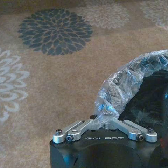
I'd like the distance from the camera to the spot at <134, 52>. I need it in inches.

About 27.5 in.

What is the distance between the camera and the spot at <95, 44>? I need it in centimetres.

About 70.5 cm.

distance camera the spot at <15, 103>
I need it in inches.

About 20.1 in.

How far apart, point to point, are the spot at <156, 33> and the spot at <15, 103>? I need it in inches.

About 32.8 in.

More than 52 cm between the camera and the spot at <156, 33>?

Yes.

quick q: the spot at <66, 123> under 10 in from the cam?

No.

